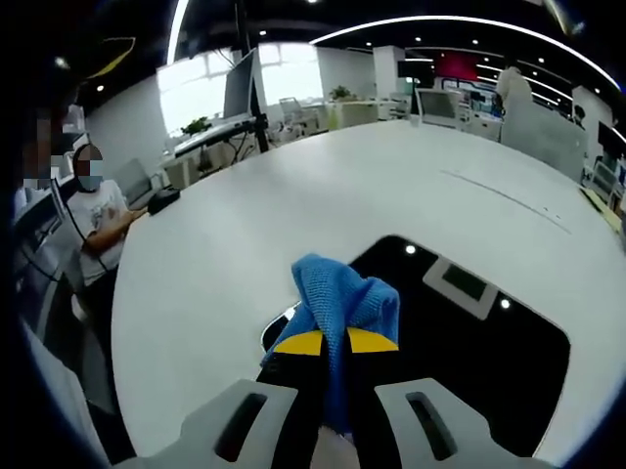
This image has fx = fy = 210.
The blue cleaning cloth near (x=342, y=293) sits 0.12 m from the camera.
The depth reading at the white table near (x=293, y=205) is 0.28 m.
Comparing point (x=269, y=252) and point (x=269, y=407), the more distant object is point (x=269, y=252).
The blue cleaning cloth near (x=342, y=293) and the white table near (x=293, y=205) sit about 0.19 m from each other.
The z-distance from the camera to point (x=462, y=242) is 0.18 m.
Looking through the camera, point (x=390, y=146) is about 0.47 m away.
